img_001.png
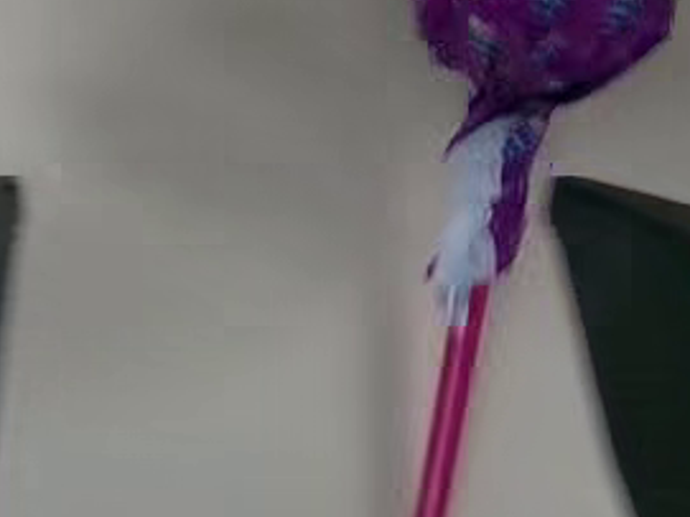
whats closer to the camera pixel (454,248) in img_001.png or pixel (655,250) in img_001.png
The nearer one is pixel (655,250) in img_001.png.
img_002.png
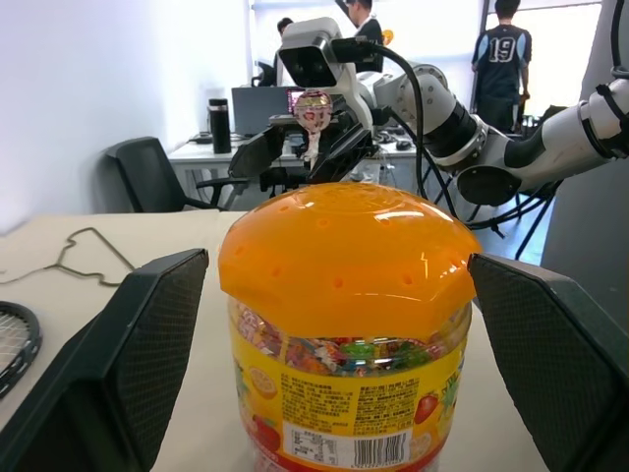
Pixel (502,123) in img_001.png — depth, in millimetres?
Looks like 116 millimeters.
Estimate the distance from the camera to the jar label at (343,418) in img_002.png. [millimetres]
I'd say 171 millimeters.
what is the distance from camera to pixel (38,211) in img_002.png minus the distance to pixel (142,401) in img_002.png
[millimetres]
About 747 millimeters further away.
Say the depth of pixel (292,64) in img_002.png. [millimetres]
303 millimeters from the camera.
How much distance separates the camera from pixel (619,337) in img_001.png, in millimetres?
About 95 millimeters.
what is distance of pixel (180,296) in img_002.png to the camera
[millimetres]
The depth is 80 millimeters.
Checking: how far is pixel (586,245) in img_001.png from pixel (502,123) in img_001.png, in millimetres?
Straight line: 22 millimeters.
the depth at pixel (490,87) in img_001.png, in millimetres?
Depth: 114 millimeters.
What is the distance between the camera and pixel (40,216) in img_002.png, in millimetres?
Looks like 788 millimeters.
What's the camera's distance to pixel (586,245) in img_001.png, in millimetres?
It's about 100 millimeters away.
